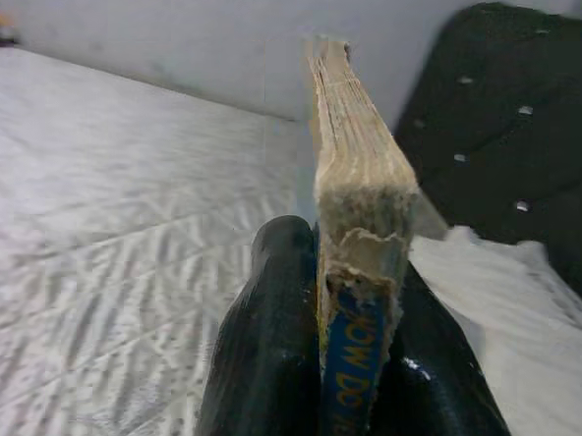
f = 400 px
1. What's the camera-distance offset of the spot at pixel column 524, row 50 beyond the spot at pixel column 149, row 367?
a) 44.7 centimetres
b) 86.3 centimetres
a
2. How far into the scene is the spot at pixel column 537, row 348, counting from the camera?
a) 29.8 centimetres
b) 50.7 centimetres
c) 17.4 centimetres
b
3. checking depth order, the spot at pixel column 105, row 387 or the spot at pixel column 473, row 161 nearer the camera?
a) the spot at pixel column 473, row 161
b) the spot at pixel column 105, row 387
b
